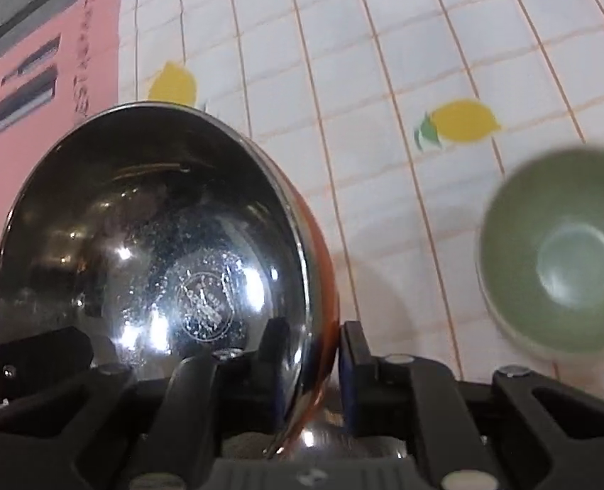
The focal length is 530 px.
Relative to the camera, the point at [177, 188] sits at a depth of 177 mm.
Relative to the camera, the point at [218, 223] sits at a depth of 178 mm.
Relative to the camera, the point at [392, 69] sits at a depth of 325 mm.
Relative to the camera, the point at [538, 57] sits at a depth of 286 mm.
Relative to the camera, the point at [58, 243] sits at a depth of 177 mm.
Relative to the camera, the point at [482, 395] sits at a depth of 89 mm.
